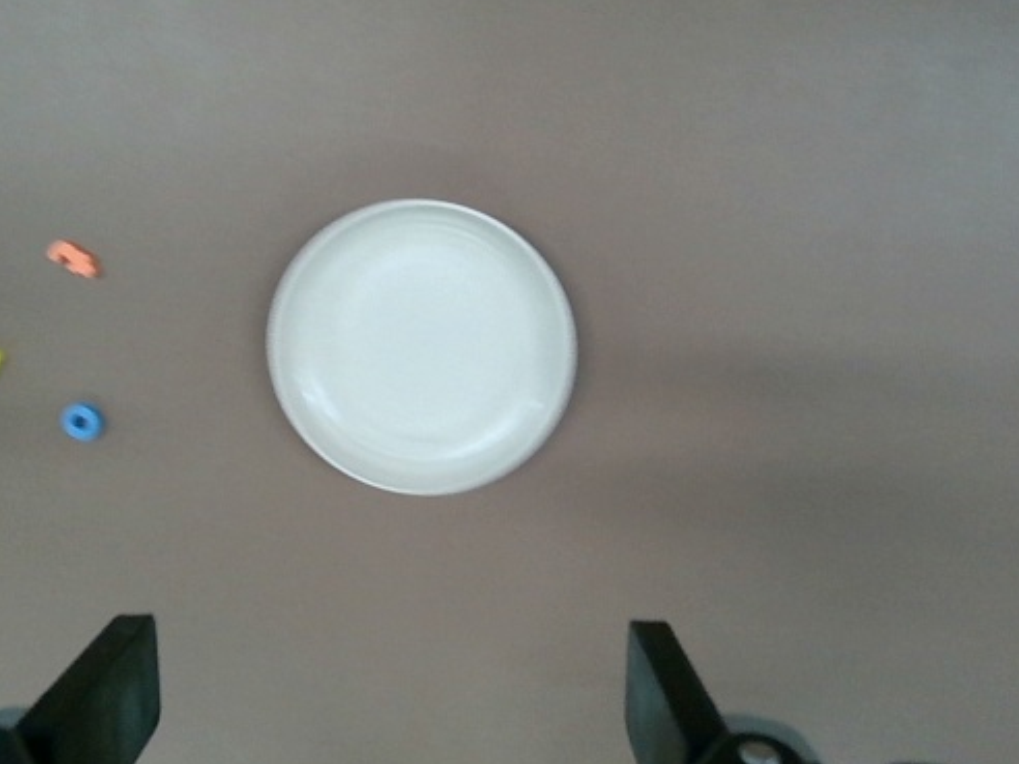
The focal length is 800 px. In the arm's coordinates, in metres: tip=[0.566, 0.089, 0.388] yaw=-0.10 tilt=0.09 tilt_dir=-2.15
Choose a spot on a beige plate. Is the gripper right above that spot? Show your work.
Beige plate: at (421, 344)
Spot straight below the gripper: (453, 326)
Error right in the picture ≈ -0.022 m
Error up in the picture ≈ -0.013 m
Picture right, in the arm's axes = (cos(yaw), sin(yaw)) = (cos(-0.10), sin(-0.10)) = (0.995, -0.100)
Picture up, in the arm's axes = (-sin(yaw), cos(yaw)) = (0.100, 0.995)
Move = error right × picture right + error up × picture up = -0.022 × (0.995, -0.100) + (-0.013) × (0.100, 0.995) = (-0.023, -0.011) m
Target = tip + move = (0.566, 0.089) + (-0.023, -0.011) = (0.543, 0.078) m
Length of the move = √((-0.023)² + (-0.011)²) = 0.025 m
Lined up (within 0.02 m)? 0.025 ≥ 0.02, so no
